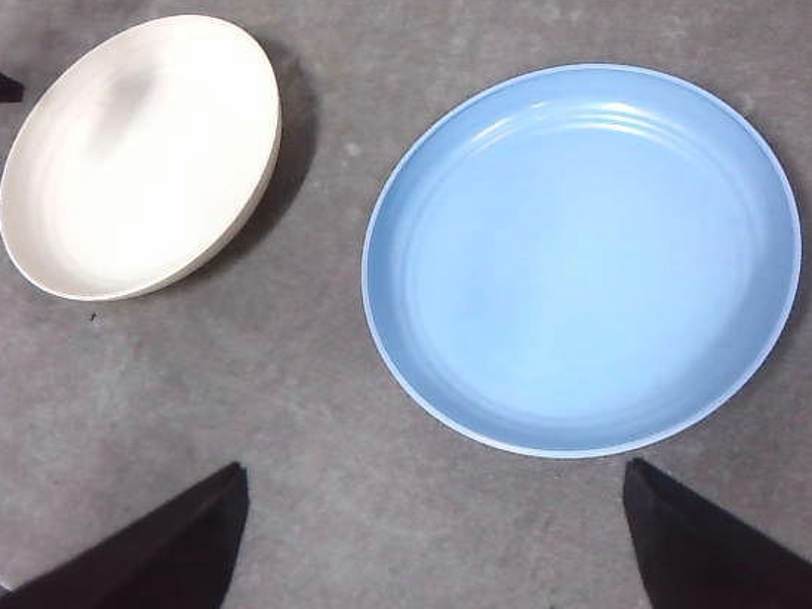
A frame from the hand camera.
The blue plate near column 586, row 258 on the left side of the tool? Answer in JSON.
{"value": false}
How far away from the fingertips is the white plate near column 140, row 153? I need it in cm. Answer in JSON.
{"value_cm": 39.2}
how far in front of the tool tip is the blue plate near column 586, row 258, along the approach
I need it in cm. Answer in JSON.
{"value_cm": 21.2}
